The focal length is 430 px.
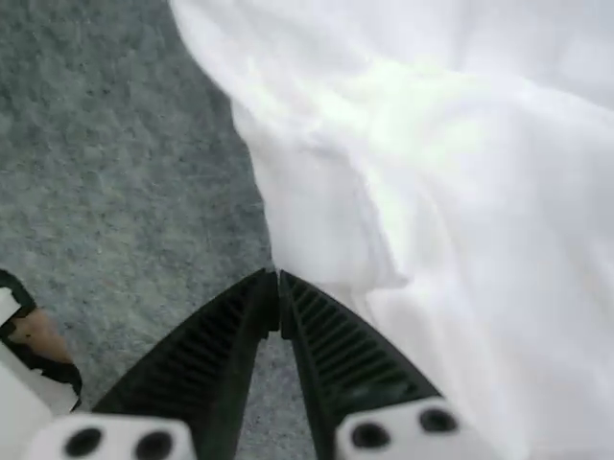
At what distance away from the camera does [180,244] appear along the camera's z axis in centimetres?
14.5

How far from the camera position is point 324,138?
0.376 ft

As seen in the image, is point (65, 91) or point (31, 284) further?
point (31, 284)

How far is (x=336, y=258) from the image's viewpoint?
0.133 metres

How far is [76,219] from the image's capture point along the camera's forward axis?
147 millimetres

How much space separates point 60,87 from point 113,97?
0.053 feet

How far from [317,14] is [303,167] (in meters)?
0.038

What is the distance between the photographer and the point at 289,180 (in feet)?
0.404

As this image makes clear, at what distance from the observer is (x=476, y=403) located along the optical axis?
15.4 centimetres

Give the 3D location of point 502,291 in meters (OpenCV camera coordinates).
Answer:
(0.061, 0.020, 0.133)

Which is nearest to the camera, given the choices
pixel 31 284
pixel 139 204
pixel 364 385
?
pixel 364 385

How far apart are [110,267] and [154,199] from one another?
0.037 metres

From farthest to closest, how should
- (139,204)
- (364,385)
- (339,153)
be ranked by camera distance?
(139,204)
(339,153)
(364,385)

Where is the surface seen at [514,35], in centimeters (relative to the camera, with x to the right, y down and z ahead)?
(4.8, -4.2, 9.8)

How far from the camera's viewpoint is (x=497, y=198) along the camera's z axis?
11.8 cm

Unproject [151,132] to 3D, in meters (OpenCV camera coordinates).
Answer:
(-0.043, -0.026, 0.125)

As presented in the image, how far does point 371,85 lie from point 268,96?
0.026m

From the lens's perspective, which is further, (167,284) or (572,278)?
(167,284)

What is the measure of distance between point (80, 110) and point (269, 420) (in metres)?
0.140

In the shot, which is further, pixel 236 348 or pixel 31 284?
pixel 31 284

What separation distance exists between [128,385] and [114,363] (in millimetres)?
111

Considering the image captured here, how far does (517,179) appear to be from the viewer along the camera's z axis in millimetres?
114

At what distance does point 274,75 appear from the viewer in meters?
0.110
